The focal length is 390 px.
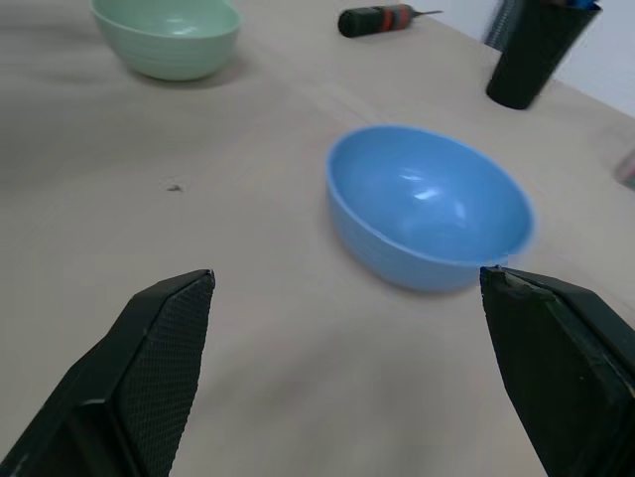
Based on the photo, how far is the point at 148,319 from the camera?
6.8 cm

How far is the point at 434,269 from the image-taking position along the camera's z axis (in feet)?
0.67

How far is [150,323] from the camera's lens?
0.07 meters

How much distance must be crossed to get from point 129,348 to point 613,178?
0.52 metres

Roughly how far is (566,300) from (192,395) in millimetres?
78

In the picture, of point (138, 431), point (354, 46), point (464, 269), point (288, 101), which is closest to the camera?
point (138, 431)

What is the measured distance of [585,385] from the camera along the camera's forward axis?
0.198 ft

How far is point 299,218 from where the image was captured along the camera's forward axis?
280 millimetres

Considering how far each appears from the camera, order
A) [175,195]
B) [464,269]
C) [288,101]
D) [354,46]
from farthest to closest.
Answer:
[354,46] > [288,101] > [175,195] > [464,269]

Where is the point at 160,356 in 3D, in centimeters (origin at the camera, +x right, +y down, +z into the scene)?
(-2.7, 2.1, 6.8)

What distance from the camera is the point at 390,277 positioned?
227 millimetres

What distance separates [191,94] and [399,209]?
224mm

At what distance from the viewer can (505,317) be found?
0.09 meters

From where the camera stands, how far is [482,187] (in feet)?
0.93

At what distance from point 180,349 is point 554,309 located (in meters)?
0.07

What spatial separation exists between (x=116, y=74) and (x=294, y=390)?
1.118 ft

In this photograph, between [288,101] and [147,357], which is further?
[288,101]

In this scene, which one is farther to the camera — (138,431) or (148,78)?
(148,78)

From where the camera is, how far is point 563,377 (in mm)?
65

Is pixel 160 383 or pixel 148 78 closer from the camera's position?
pixel 160 383

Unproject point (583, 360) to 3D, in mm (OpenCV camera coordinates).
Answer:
(43, 19, 61)

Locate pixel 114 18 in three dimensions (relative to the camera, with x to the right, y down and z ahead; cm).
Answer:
(-18.6, -20.6, 36.2)
